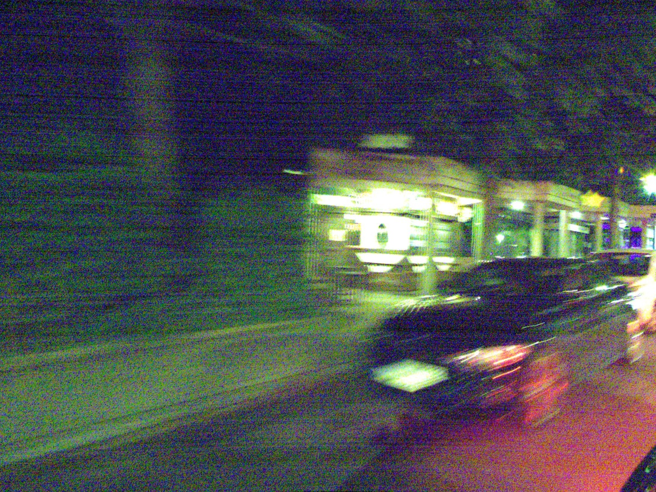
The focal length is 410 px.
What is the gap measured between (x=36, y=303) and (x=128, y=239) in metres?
1.26

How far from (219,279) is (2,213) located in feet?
8.62

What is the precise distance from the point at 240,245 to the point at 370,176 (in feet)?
13.5

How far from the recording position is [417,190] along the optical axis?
1200 centimetres

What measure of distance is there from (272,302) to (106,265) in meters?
2.47

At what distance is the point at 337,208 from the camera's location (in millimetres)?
12022

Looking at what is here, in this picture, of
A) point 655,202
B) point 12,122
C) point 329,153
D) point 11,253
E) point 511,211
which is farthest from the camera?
point 655,202

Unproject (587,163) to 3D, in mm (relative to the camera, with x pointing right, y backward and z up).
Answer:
(10057, -15361, 3076)

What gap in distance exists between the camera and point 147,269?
5.57 m

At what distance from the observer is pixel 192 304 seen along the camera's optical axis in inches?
236

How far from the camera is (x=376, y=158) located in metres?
9.34

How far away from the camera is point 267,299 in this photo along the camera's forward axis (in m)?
6.68

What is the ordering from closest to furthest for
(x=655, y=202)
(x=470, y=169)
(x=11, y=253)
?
(x=11, y=253) < (x=470, y=169) < (x=655, y=202)

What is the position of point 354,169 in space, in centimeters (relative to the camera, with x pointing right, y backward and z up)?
(61, -934, 171)

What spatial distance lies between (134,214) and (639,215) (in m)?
23.8

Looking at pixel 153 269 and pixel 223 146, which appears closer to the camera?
pixel 153 269

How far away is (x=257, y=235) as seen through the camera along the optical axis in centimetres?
651

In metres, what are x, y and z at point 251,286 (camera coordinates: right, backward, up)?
(-1.19, -6.50, -0.62)

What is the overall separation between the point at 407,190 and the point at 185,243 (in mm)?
6792

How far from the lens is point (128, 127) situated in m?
5.94

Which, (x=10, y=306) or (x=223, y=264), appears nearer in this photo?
(x=10, y=306)

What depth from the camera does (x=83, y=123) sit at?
15.6 feet

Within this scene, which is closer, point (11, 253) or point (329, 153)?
point (11, 253)
